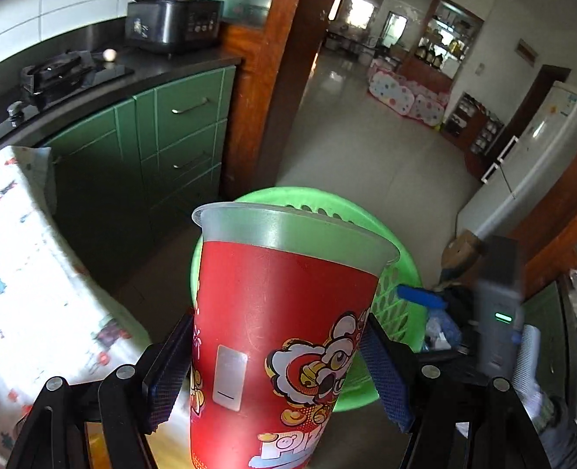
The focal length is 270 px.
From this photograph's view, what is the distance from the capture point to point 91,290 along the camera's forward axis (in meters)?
0.187

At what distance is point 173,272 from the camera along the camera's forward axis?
3.303ft

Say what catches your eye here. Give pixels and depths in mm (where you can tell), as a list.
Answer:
- white fridge (538, 141)
- glossy tiled floor (355, 132): 2341 mm
- dotted playpen (407, 95): 2989 mm
- red cup (276, 337): 75 mm
- green bin (398, 298)
- black appliance (172, 25)

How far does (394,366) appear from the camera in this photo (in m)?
0.074

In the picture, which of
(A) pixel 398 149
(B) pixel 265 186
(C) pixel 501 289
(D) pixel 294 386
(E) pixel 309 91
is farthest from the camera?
(E) pixel 309 91

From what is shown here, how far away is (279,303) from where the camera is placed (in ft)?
0.248

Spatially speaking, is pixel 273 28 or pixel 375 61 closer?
pixel 273 28

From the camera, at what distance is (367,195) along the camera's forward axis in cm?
174.6

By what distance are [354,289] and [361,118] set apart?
9.645 feet

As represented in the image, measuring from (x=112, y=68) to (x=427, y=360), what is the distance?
2.912 feet

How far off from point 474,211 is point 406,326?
1.830 metres

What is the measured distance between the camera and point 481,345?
0.132 meters

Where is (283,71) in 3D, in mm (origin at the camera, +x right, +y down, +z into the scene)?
(-11, -561, 803)

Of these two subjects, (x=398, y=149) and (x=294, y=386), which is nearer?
(x=294, y=386)

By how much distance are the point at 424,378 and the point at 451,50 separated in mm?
5087

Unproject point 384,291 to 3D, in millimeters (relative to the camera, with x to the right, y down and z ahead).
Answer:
(135, 78, 353)

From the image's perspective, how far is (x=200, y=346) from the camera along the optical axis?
83 millimetres

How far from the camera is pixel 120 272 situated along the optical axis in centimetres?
85.7
